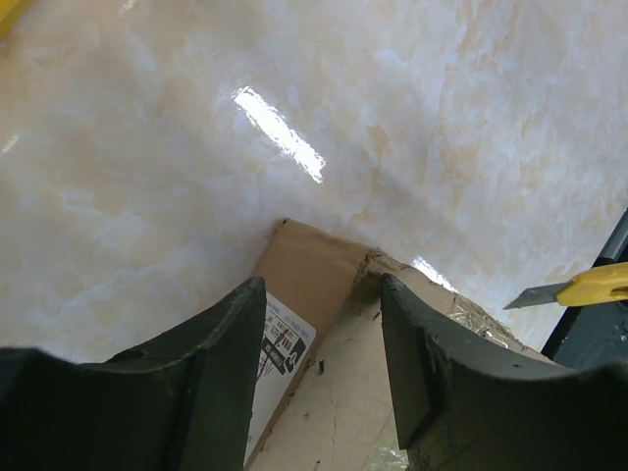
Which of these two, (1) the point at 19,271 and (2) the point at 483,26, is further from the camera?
(2) the point at 483,26

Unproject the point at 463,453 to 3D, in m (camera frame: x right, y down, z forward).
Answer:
(0.025, 0.037, 0.065)

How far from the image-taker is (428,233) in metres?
0.290

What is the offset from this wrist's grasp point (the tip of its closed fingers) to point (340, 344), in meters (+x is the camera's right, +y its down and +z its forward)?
(0.007, 0.022, -0.005)

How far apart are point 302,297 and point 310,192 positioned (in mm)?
93

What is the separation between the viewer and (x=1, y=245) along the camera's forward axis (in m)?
0.179

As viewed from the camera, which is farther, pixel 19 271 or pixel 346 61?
pixel 346 61

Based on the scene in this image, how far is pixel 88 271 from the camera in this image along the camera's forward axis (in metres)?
0.196

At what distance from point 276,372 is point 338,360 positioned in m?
0.028

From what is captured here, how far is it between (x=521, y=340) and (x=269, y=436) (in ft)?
1.000

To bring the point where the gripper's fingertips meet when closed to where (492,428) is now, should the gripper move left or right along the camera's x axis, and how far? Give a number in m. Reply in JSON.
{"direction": "right", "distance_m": 0.024}

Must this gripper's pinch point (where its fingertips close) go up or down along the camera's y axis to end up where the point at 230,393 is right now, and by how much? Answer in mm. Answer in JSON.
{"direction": "down", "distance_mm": 20}

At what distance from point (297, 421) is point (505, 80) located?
294 mm

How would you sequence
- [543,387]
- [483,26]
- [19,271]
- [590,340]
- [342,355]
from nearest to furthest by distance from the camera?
[543,387] < [342,355] < [19,271] < [483,26] < [590,340]

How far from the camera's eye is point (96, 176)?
0.192m

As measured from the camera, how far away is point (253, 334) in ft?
0.405

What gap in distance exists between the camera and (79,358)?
200 millimetres

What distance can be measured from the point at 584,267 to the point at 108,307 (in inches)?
16.61

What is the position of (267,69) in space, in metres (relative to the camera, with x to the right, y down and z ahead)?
(-0.030, -0.096, 0.220)

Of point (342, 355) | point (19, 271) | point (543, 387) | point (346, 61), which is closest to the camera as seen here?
point (543, 387)

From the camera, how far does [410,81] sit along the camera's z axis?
263 millimetres

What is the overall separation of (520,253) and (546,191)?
0.199 feet

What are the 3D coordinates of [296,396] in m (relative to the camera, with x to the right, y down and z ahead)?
(-0.008, 0.059, 0.140)

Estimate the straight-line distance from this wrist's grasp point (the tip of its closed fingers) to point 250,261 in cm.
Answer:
9.4

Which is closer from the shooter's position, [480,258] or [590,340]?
[480,258]

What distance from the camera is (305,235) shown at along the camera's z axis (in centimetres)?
20.2

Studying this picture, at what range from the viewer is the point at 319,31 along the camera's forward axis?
0.230m
